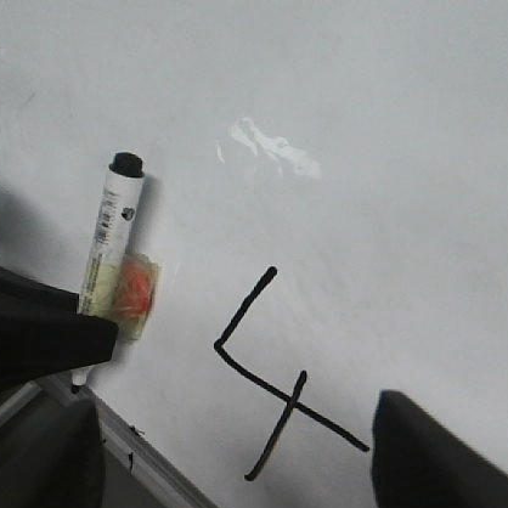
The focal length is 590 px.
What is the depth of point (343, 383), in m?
0.242
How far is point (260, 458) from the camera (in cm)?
26.7
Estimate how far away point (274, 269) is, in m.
0.256
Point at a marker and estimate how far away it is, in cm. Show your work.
Pixel: (125, 176)
Endpoints: (92, 315), (130, 154)
Span in the image = sqrt((130 - 92)^2 + (315 - 154)^2) = 165 px
Physical span ≈ 7.9 cm
Distance = focal length * physical span / span in the image = 590 * 7.9 / 165 = 28.2 cm
